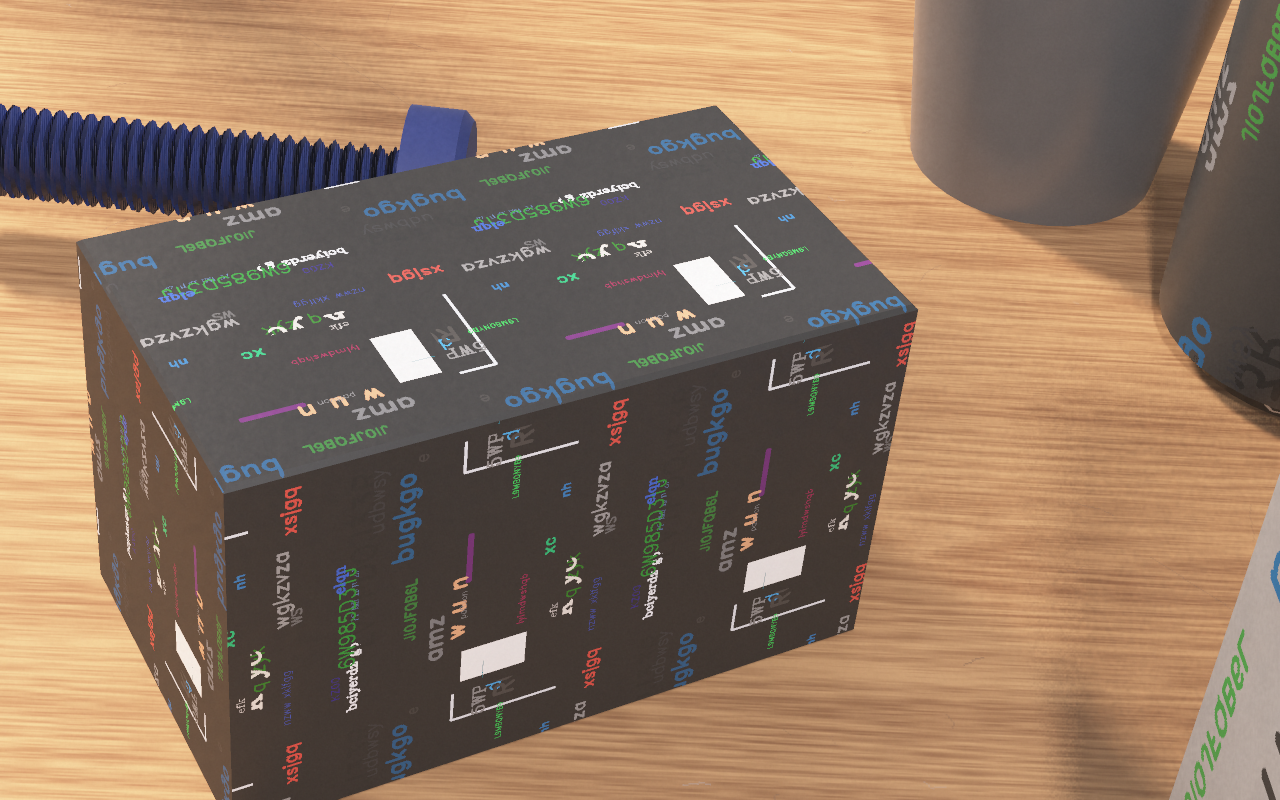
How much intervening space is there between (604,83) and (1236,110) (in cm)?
16.7

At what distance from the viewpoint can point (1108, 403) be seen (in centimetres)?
49.0

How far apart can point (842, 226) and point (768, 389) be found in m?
0.16

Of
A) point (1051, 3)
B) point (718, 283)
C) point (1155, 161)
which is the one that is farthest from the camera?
point (1155, 161)

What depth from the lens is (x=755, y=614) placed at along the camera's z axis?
1.350 feet

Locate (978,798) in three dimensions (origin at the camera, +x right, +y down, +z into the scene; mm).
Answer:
(58, 68, 400)

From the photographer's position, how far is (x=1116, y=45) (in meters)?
0.50

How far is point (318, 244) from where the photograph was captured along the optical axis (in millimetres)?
381

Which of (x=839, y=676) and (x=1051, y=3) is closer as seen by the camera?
(x=839, y=676)

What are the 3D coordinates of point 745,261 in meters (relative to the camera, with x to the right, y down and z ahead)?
(0.017, -0.023, 0.388)

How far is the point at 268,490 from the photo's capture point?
0.34 m

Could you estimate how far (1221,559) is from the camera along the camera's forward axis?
0.45 m

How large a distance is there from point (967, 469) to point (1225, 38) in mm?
204

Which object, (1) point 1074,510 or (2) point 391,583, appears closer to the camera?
(2) point 391,583

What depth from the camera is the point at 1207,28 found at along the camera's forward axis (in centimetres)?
51.3

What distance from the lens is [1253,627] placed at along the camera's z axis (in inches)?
11.32

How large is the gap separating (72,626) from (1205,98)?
322mm
